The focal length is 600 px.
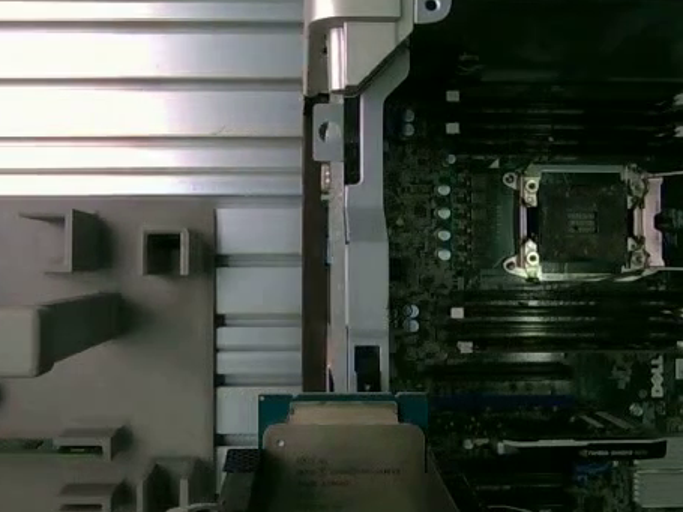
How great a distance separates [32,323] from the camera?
0.806ft

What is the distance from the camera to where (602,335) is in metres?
0.393

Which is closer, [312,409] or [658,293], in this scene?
[312,409]

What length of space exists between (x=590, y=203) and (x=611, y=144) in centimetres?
4.1

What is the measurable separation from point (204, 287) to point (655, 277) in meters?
0.294

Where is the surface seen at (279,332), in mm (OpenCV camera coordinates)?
(-41, 51, 398)

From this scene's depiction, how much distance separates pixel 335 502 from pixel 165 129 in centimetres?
30.5

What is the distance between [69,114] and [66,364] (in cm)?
16.6

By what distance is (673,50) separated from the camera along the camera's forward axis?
1.069 feet

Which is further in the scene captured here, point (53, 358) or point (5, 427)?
point (5, 427)

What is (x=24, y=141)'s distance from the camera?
0.386 metres

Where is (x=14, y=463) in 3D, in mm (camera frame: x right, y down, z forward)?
(-213, 135, 377)

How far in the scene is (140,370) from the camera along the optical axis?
385 mm

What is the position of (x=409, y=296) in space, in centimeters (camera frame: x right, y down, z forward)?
(4.3, 2.6, 38.4)

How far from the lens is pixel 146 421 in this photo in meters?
0.385

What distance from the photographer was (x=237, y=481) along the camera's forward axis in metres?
0.135

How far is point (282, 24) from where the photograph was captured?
1.311 feet

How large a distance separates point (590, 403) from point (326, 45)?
0.283m

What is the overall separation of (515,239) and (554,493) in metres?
0.164

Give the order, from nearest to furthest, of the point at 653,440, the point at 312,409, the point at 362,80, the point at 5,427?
the point at 312,409 → the point at 362,80 → the point at 653,440 → the point at 5,427

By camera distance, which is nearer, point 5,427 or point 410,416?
point 410,416

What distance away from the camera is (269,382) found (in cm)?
39.8

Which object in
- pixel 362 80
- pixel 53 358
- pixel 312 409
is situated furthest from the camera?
pixel 53 358
